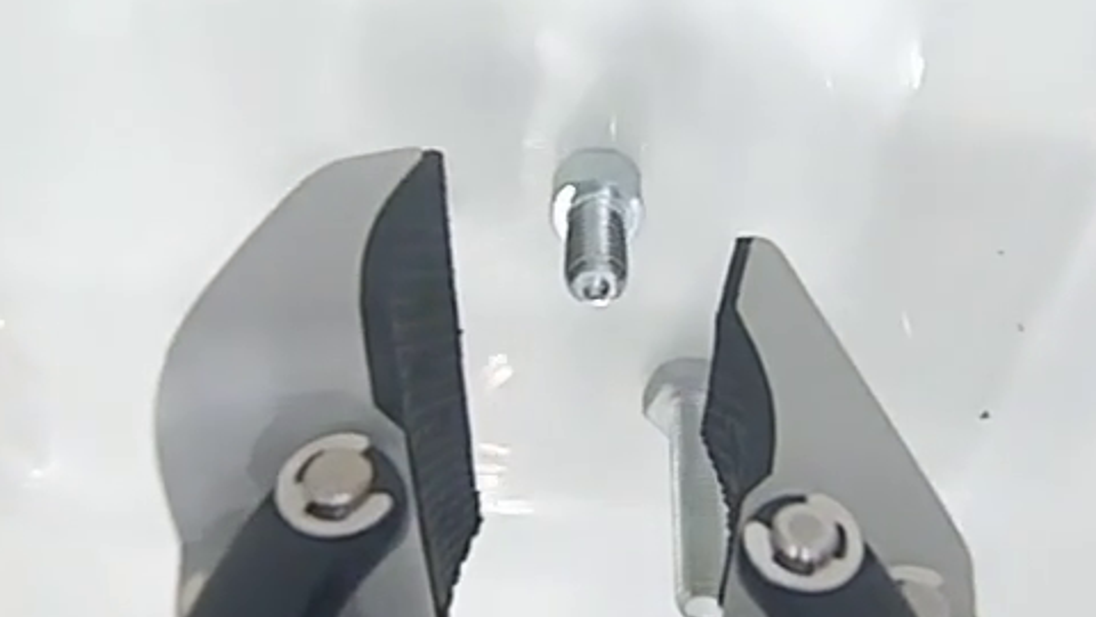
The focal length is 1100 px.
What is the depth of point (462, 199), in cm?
15.1
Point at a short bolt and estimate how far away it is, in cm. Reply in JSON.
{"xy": [594, 211], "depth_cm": 14.2}
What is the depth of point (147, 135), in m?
0.146
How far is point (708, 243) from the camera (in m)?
0.154
